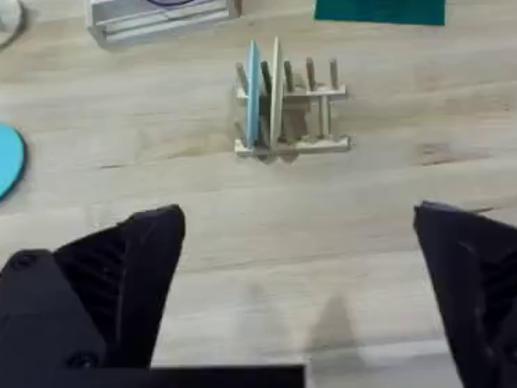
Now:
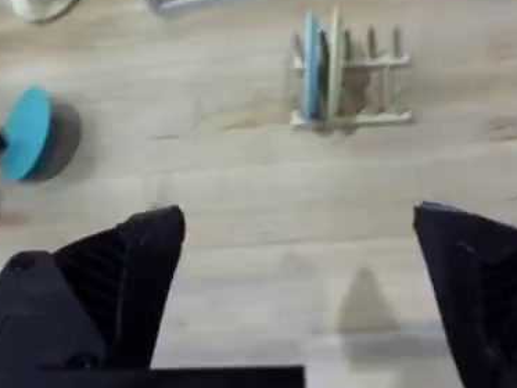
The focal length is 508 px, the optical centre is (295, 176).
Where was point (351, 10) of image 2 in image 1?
[290, 45]
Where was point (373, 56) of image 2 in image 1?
[312, 86]
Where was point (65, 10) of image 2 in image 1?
[7, 42]
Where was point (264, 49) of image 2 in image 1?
[208, 80]
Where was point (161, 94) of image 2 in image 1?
[105, 124]
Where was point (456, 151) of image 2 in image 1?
[391, 175]
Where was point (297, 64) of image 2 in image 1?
[240, 94]
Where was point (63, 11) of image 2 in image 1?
[4, 43]
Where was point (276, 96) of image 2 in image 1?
[219, 125]
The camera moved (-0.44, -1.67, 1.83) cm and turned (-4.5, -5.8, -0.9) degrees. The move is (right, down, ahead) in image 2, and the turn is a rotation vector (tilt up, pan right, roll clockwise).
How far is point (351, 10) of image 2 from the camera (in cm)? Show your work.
Same point in image 1: (290, 45)
Lens distortion: small
Without the rotation = (290, 45) rotated by (4.5, 5.8, 0.9) degrees = (345, 1)
Disparity in y = 1 - 10 = -9 px, too small to triangulate
Depth ~ 59.3 cm
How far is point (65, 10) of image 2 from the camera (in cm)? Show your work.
Same point in image 1: (7, 42)
Lens distortion: small
Without the rotation = (7, 42) rotated by (4.5, 5.8, 0.9) degrees = (68, 2)
Disparity in y = 2 - 10 = -8 px, too small to triangulate
Depth ~ 67.3 cm
